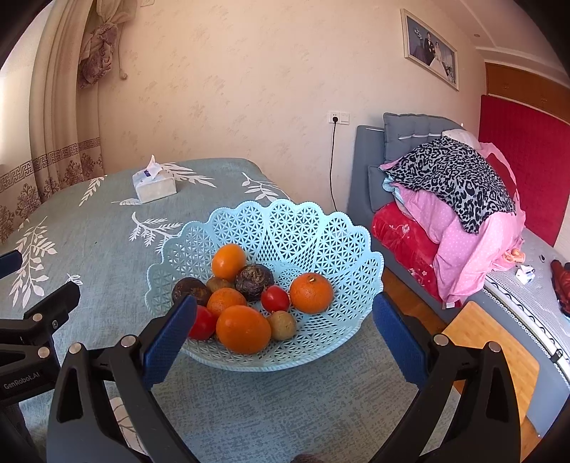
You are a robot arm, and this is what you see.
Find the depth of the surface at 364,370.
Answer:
0.133 m.
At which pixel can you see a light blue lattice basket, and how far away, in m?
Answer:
306,228, 0.266 m
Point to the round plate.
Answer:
I don't see the round plate anywhere in the frame.
